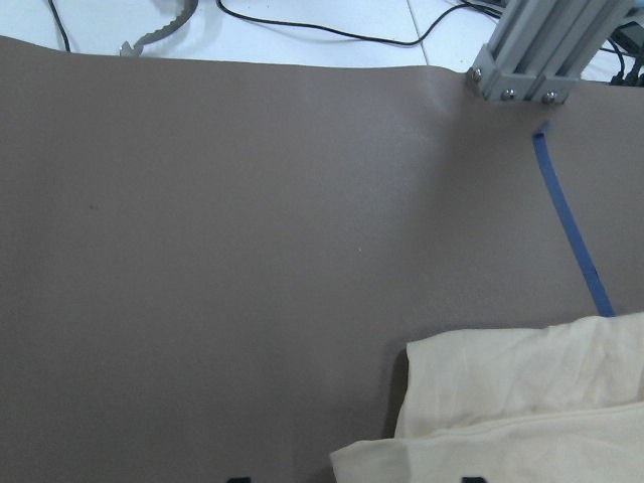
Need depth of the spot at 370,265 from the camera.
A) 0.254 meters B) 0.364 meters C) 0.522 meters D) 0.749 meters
A
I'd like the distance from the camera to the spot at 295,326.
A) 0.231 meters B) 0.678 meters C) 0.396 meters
A
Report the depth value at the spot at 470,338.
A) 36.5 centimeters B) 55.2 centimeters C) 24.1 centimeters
C
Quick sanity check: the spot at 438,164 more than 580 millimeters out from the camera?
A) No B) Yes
A
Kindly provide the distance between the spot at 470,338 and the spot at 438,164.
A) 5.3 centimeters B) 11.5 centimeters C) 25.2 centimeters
B
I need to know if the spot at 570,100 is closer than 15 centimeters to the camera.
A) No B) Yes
A
